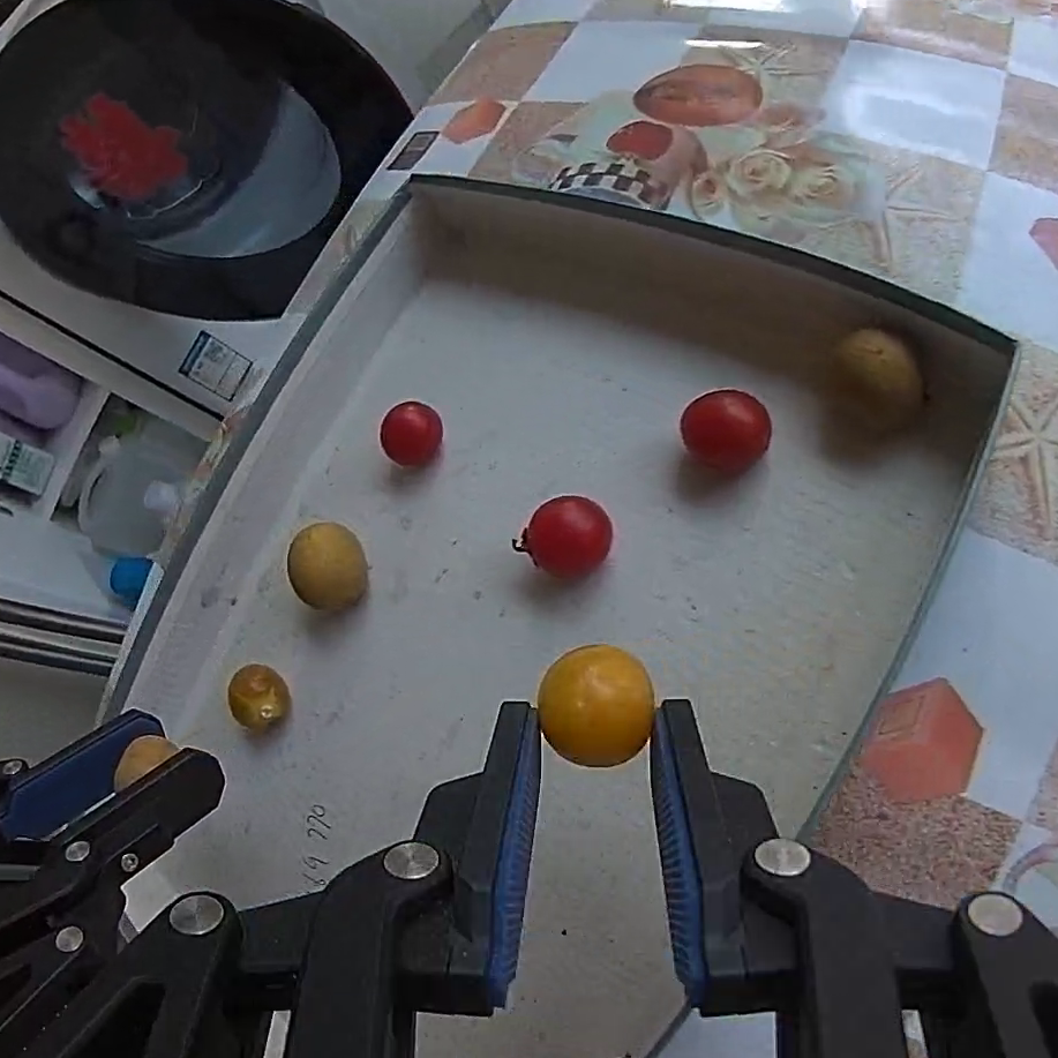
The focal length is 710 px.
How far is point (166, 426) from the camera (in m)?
0.883
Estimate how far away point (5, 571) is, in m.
0.575
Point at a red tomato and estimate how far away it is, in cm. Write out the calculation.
Pixel: (726, 428)
Opposite edges: (688, 406), (766, 450)
Size in the image = sqrt((766 - 688)^2 + (450 - 406)^2) = 90 px
Real size: about 2.3 cm
Distance from the camera = focal length * real size / size in the image = 710 * 2.3 / 90 = 18.1 cm
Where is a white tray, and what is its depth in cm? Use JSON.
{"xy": [560, 329], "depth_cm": 22.3}
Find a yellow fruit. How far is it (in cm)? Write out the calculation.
Pixel: (592, 693)
Opposite edges: (595, 645), (595, 766)
Size in the image = 766 - 645 = 121 px
Real size: about 2.1 cm
Distance from the camera = focal length * real size / size in the image = 710 * 2.1 / 121 = 12.3 cm
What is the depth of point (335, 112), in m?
0.479
